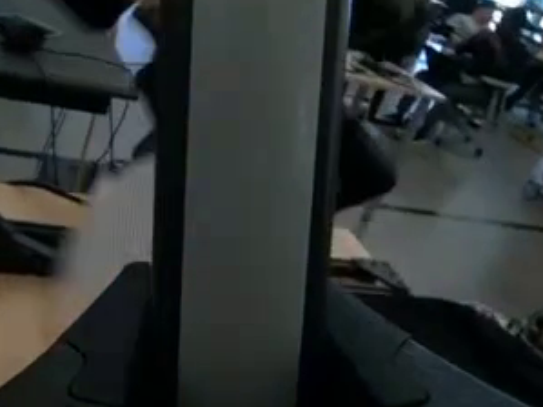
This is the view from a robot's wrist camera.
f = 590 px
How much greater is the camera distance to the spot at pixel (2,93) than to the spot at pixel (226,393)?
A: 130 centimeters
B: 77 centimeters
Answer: B: 77 centimeters
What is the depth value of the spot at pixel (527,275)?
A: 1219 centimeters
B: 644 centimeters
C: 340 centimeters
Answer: C: 340 centimeters
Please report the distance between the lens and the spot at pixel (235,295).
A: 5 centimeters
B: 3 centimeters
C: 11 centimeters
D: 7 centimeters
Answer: D: 7 centimeters
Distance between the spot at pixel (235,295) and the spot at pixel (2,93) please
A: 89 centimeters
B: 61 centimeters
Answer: A: 89 centimeters
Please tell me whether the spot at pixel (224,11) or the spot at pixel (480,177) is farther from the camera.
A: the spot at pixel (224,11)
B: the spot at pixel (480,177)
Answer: B: the spot at pixel (480,177)
